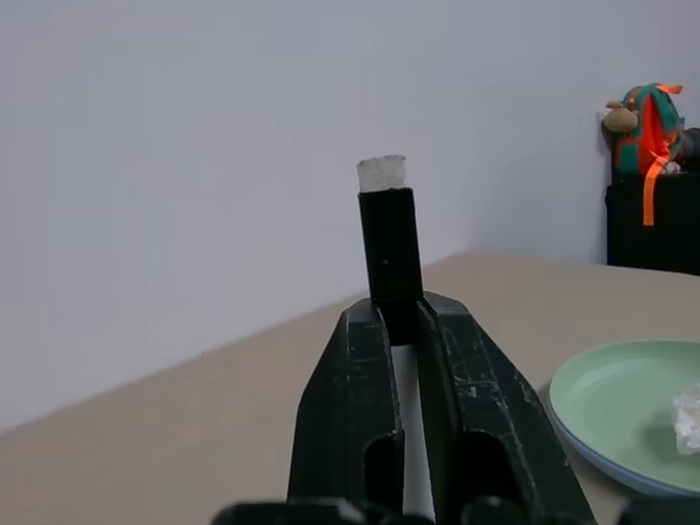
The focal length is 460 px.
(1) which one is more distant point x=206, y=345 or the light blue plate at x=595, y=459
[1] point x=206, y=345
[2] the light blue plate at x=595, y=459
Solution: 1
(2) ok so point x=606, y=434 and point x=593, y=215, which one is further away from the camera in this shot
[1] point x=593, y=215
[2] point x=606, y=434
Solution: 1
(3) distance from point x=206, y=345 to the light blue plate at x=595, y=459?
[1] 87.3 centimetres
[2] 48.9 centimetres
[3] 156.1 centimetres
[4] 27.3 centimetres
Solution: 2
